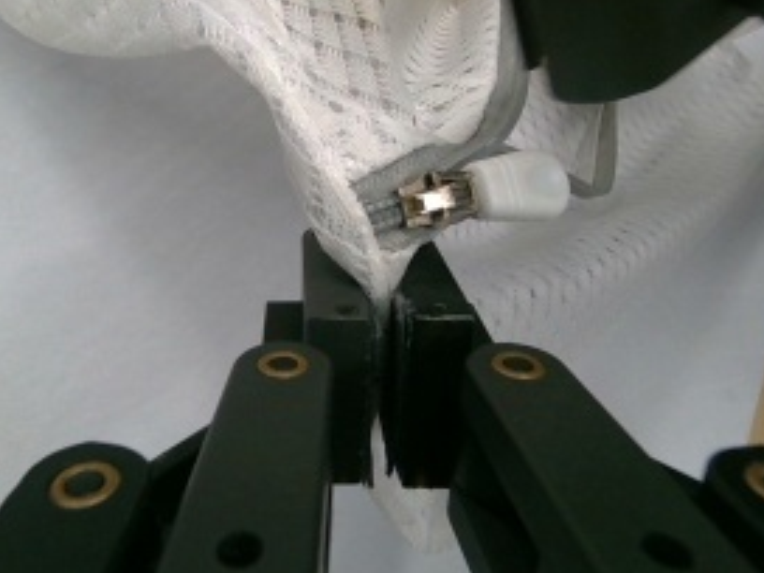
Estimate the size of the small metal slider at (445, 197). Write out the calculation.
Physical size ≈ 1.1 cm
Edge pixels: (402, 205), (471, 193)
Size in pixels = √((471 - 402)² + (205 - 193)²) = 70 px
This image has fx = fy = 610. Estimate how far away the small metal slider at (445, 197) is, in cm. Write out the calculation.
Depth = focal length · physical size / size in pixels = 610 · 1.1 / 70 = 9.6 cm
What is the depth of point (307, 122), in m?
0.09
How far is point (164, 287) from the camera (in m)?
0.15
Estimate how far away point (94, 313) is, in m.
0.14
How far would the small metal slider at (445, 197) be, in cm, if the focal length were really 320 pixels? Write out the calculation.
Depth = focal length · physical size / size in pixels = 320 · 1.1 / 70 = 5.0 cm
